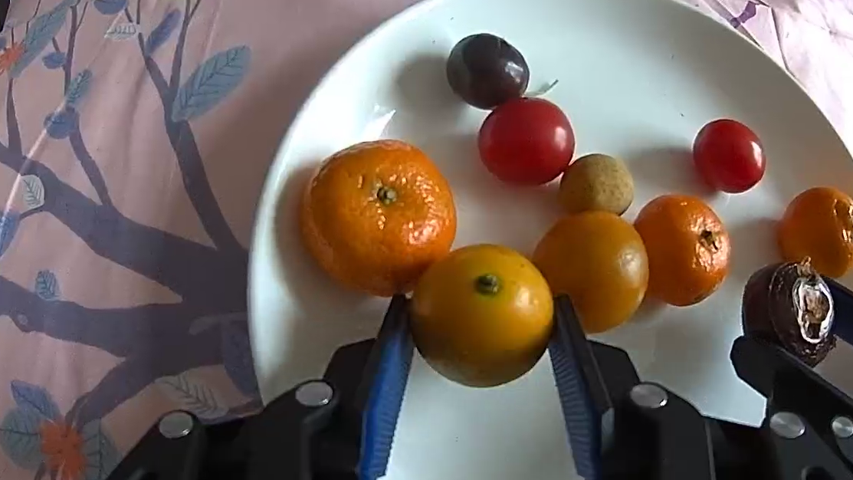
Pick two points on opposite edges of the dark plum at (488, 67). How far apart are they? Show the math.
Actual size ≈ 2.7 cm
Opposite edges: (449, 85), (521, 54)
Size in pixels = √((521 − 449)² + (85 − 54)²) = 78 px
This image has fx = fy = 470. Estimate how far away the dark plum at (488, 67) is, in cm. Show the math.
Depth = focal length × actual size ÷ size in pixels = 470 × 2.7 ÷ 78 = 16.3 cm
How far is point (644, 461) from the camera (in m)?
0.07
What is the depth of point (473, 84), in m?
0.16
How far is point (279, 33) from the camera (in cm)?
18.9
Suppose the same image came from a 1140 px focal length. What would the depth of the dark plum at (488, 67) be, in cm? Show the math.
Depth = focal length × actual size ÷ size in pixels = 1140 × 2.7 ÷ 78 = 39.5 cm
